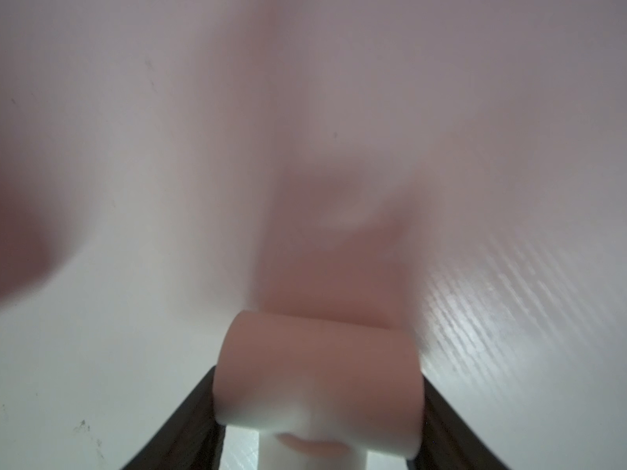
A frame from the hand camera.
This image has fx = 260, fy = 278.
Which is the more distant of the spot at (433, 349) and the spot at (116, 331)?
spot at (116, 331)

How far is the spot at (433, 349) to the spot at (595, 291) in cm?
5.4

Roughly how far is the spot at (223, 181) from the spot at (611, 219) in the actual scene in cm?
13.1

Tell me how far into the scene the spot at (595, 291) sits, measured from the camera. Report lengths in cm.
8.8

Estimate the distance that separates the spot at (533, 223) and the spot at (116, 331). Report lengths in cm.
18.0

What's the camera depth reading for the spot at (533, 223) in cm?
8.8

